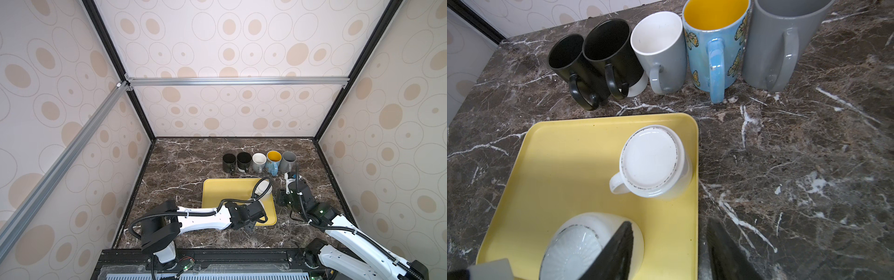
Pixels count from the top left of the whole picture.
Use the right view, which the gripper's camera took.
Query: which of the grey mug seen at [785, 44] and the spot at [758, 152] does the camera see from farther away
Result: the spot at [758, 152]
Query: In this picture, how far from the camera is the spot at [831, 151]? Roughly is fine.
Result: 211mm
Query: How far is the spot at [755, 54] from where the picture was taken? Roughly is fine.
Result: 223mm
Query: What's the distance from my viewpoint to the spot at [793, 144]? Roughly is fine.
Result: 226mm
Query: From the spot at [831, 151], how far is the grey mug seen at [785, 44]? Roughly is fine.
Result: 151mm
